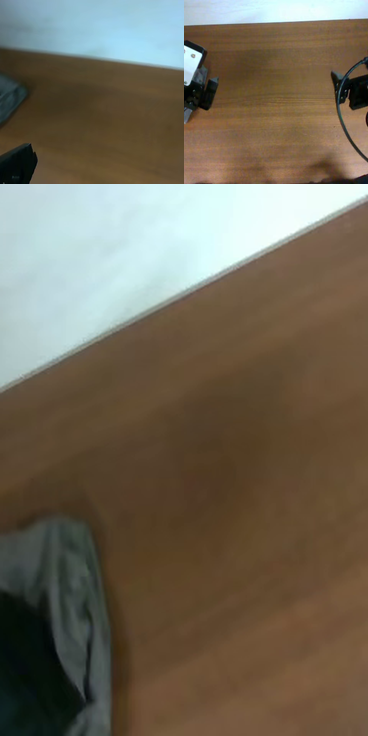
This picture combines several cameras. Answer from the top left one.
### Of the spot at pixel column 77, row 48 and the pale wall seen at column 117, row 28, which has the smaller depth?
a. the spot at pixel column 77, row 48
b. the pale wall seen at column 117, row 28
b

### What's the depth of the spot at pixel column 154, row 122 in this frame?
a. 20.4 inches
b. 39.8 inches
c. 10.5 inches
a

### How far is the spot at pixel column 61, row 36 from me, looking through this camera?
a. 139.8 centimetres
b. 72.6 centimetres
b

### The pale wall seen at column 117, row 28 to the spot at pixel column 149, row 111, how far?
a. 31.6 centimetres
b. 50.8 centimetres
a

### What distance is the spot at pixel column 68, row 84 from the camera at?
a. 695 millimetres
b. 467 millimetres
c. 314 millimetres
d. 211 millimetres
a

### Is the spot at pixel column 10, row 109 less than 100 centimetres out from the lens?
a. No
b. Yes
b

